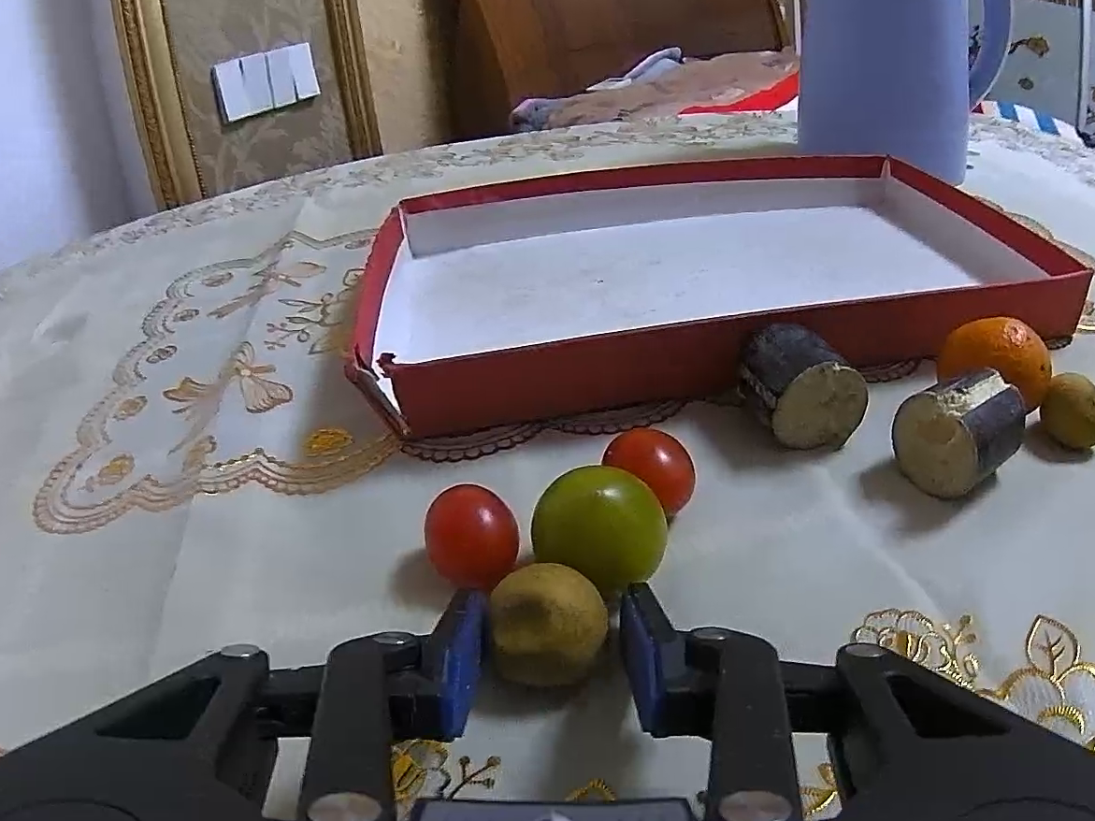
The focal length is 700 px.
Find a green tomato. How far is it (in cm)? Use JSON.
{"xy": [597, 522], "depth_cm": 15.9}
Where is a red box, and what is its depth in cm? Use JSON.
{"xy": [570, 294], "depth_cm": 32.4}
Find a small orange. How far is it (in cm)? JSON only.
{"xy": [1002, 344], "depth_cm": 19.8}
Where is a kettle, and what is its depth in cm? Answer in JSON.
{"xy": [887, 82], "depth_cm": 42.9}
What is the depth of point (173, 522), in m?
0.216
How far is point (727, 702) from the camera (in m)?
0.084
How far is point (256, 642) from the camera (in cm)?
16.9
